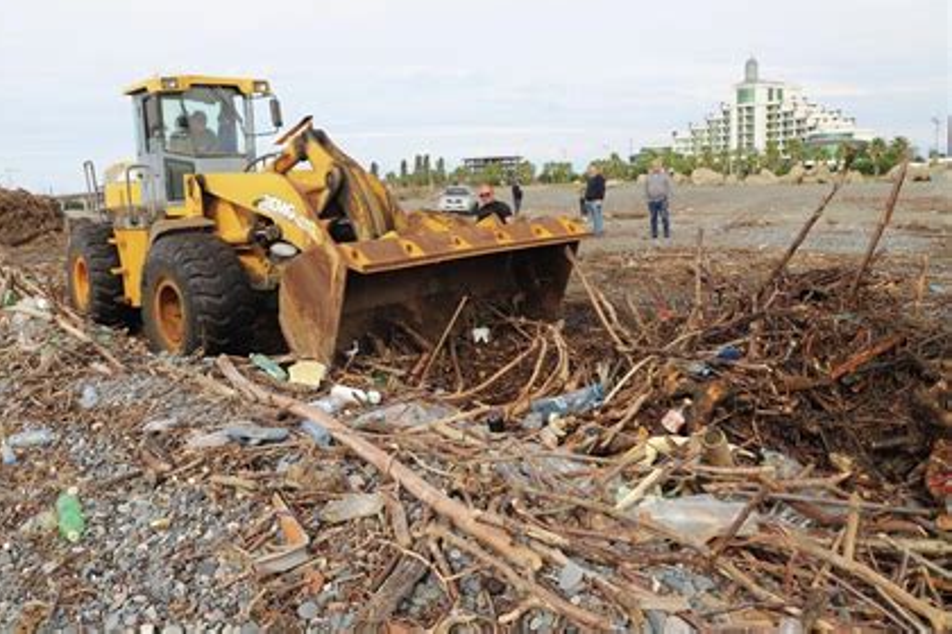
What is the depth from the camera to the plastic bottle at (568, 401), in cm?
476.2
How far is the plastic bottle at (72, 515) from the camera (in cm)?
396.7
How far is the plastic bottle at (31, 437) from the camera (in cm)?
484.4
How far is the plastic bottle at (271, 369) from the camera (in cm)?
545.7
